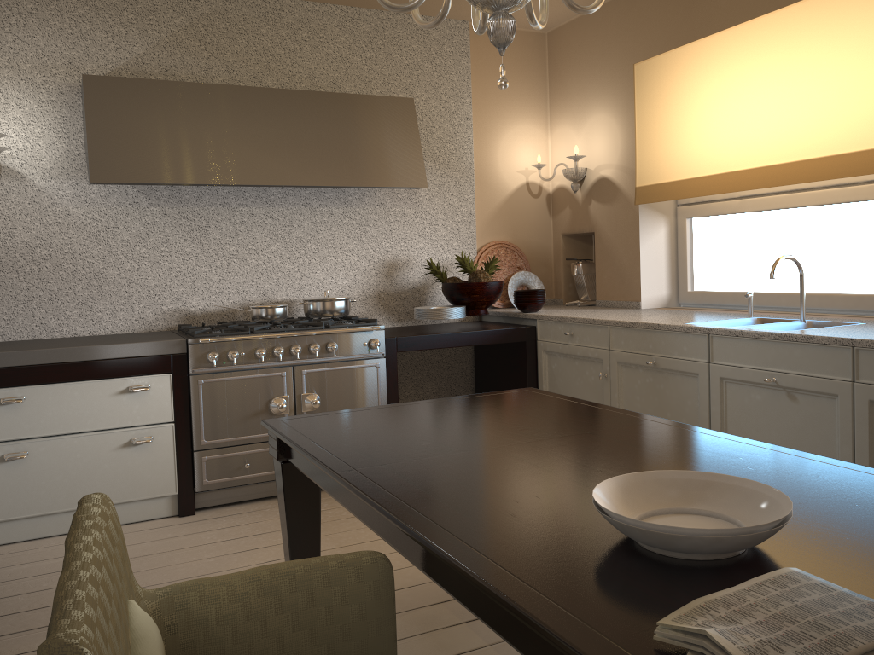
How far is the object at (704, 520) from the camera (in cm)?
113.1
